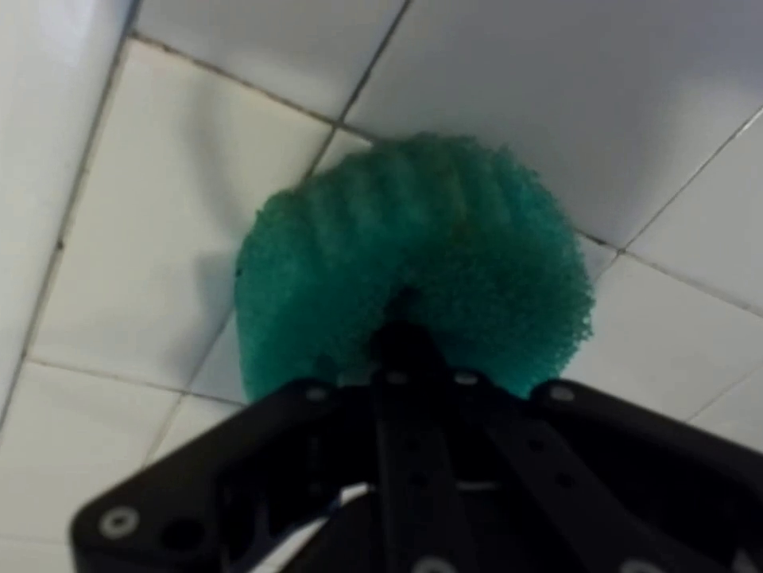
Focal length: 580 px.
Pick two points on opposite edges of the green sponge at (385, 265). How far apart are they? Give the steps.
Real size ≈ 9.2 cm
Opposite edges: (237, 268), (583, 263)
Size in pixels = √((583 − 237)² + (268 − 263)²) = 346 px
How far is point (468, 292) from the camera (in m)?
0.148
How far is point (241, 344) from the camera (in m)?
0.163
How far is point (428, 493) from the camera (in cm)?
8.5
